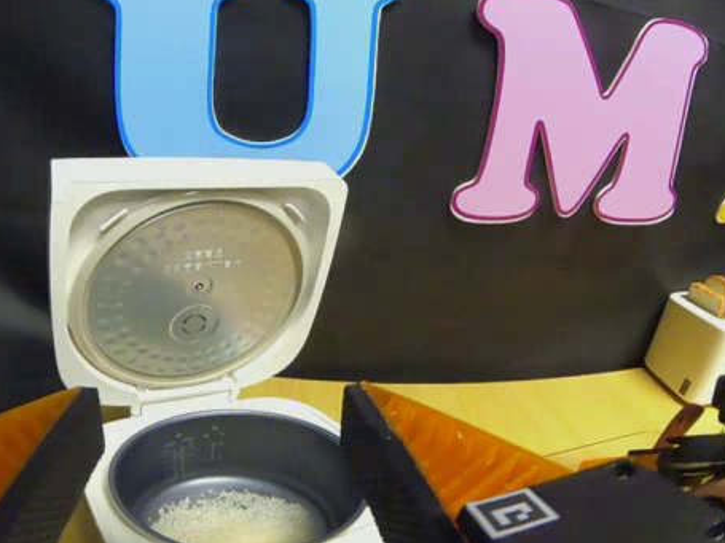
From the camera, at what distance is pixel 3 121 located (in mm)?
463

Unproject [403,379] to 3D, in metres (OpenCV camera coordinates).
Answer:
(0.070, 0.190, 0.776)

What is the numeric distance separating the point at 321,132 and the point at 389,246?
0.604ft

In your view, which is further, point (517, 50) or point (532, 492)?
point (517, 50)

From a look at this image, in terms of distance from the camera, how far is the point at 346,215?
0.604m

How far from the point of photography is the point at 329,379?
77.6 centimetres

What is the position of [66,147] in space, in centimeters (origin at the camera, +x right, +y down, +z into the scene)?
(-33.7, -15.4, 49.4)

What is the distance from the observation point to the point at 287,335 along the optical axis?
489 mm

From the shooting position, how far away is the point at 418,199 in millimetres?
605

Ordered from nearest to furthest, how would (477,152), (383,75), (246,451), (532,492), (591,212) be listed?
(532,492)
(246,451)
(383,75)
(477,152)
(591,212)

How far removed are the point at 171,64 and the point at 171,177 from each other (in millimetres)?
246

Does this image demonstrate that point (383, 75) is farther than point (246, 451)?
Yes

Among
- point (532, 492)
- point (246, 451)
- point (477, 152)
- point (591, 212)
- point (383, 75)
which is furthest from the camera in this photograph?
point (591, 212)

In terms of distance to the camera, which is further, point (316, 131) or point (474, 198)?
point (474, 198)

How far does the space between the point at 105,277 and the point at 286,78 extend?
314 millimetres

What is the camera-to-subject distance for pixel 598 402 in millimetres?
788

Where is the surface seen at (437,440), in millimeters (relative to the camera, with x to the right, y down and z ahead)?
(21, 49, 125)

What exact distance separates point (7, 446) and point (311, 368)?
64.8cm

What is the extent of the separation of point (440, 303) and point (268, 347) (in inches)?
11.55

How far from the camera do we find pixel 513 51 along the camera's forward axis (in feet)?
1.699

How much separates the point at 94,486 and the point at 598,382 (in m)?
0.813

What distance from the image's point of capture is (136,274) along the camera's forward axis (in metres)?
0.349

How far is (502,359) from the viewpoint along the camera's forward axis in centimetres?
78.8
